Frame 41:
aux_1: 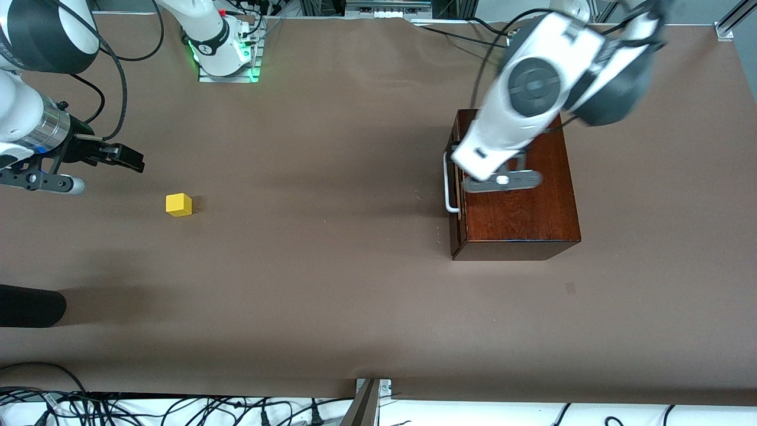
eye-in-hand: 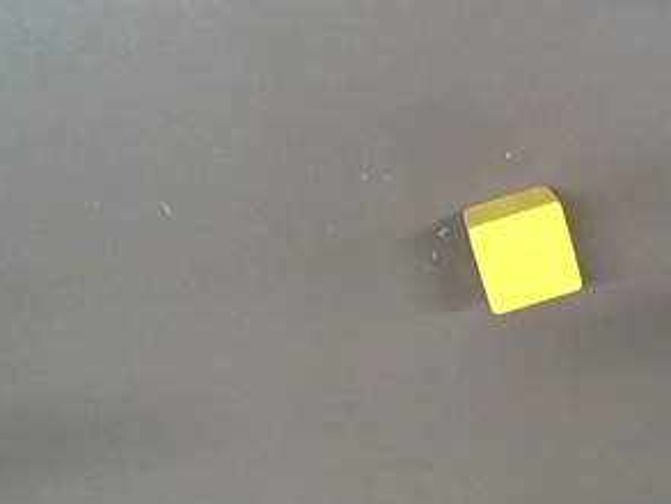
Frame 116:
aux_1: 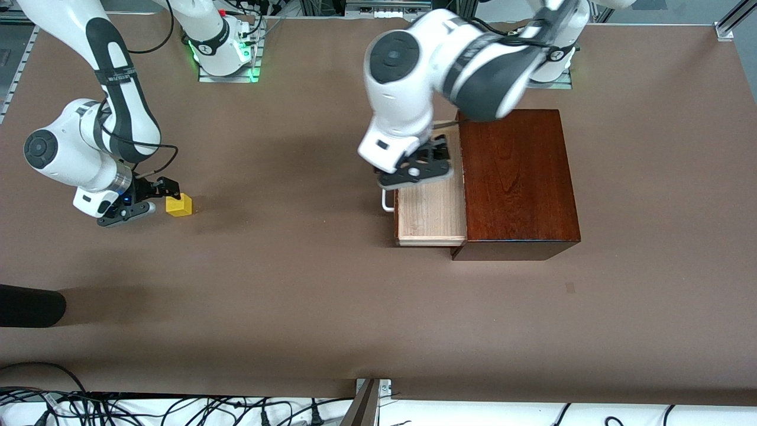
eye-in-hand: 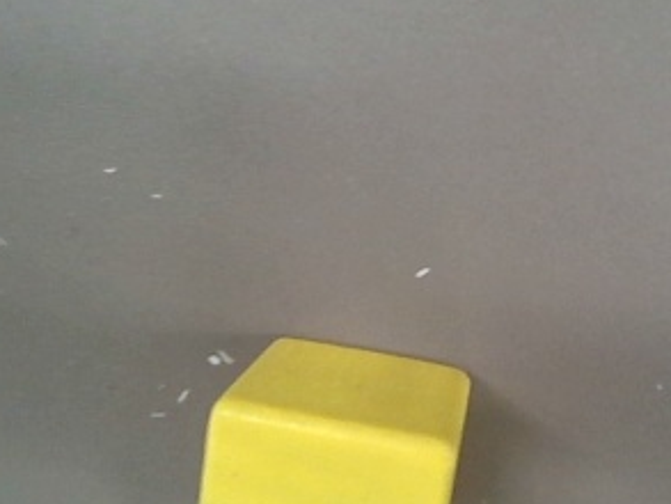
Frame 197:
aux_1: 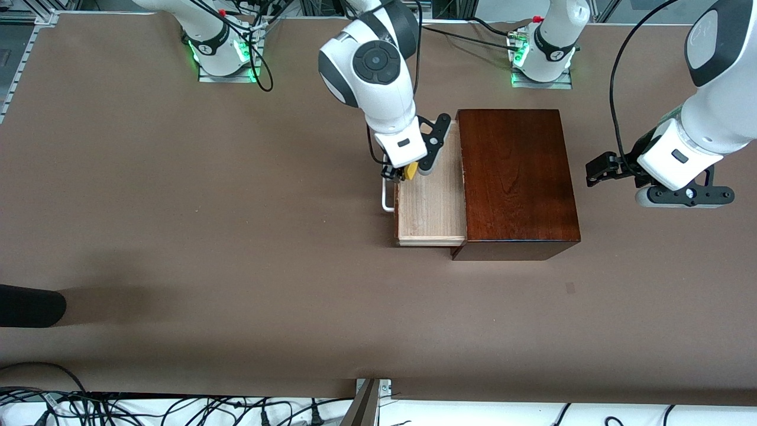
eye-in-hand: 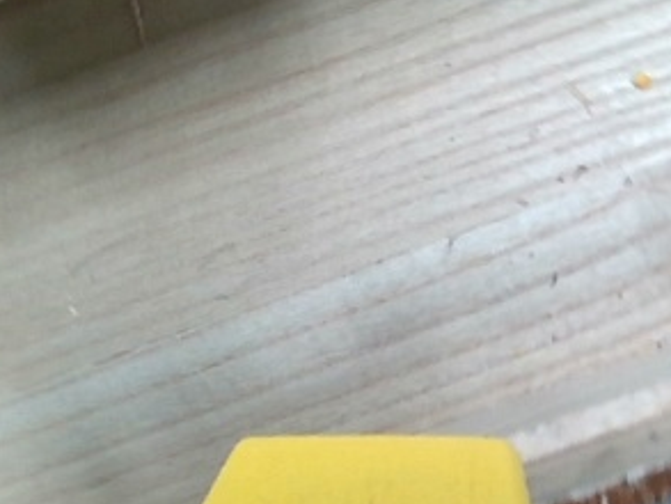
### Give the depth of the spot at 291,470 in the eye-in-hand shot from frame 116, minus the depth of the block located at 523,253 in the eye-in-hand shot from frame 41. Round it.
-11 inches

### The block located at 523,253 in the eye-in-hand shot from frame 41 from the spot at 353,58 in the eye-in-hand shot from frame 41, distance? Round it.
around 5 inches

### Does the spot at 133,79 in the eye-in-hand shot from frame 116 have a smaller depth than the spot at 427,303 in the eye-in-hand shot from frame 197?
yep

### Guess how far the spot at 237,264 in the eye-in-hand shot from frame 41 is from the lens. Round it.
around 20 inches

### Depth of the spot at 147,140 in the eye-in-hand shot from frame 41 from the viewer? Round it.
around 19 inches

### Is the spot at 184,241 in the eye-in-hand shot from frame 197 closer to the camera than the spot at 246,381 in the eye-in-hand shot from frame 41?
yep

